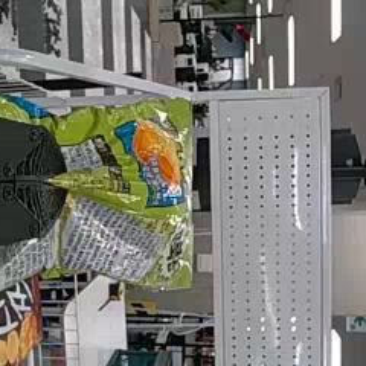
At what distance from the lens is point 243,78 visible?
290.98 inches

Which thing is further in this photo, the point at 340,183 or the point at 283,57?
the point at 283,57

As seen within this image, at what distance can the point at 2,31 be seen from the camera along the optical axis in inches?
77.30

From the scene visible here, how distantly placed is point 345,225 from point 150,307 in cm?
139.7

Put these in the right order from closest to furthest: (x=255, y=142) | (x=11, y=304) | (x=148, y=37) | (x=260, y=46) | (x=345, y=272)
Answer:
(x=11, y=304) → (x=255, y=142) → (x=345, y=272) → (x=148, y=37) → (x=260, y=46)

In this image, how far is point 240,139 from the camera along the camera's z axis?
1.810 feet

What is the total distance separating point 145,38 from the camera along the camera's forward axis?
5784mm

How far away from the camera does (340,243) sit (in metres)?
2.123

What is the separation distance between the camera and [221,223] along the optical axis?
571 mm

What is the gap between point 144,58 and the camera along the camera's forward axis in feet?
18.553

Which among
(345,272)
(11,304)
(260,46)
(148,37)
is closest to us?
(11,304)

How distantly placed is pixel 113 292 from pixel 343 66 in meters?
3.629

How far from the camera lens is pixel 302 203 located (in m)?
0.563

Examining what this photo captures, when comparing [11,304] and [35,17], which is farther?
[35,17]

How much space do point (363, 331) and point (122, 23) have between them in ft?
15.107

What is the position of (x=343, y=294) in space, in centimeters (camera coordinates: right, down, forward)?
(103.4, 72.2, 213.4)

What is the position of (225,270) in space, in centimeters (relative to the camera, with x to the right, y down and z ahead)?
(7.1, 15.0, 56.8)

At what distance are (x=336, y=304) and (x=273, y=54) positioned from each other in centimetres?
576.6

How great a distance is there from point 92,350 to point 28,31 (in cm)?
219.4

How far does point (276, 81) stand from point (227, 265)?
6.808 meters

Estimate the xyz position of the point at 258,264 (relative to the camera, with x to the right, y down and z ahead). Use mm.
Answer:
(128, 139, 565)

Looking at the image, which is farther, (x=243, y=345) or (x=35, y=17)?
(x=35, y=17)

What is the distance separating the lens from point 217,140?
554 mm
